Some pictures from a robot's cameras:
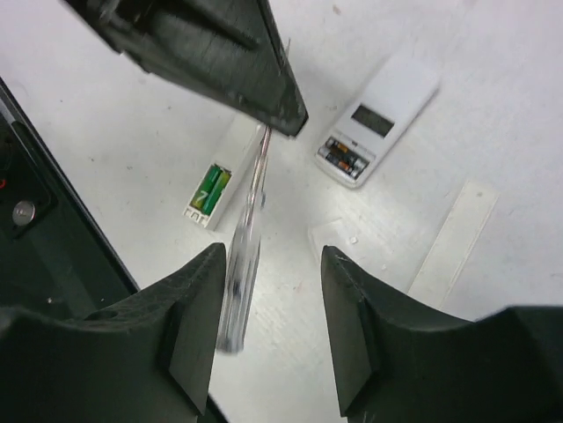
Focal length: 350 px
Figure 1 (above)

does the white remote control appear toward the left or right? right
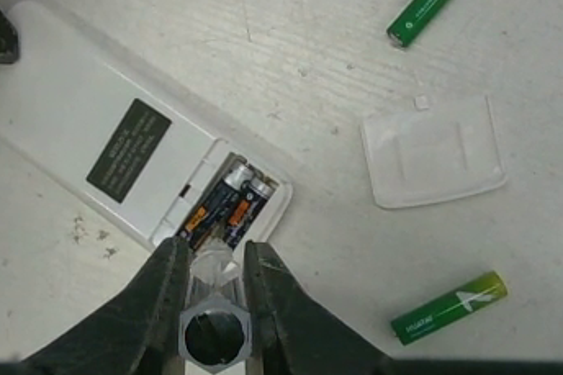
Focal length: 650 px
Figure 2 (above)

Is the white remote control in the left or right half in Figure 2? left
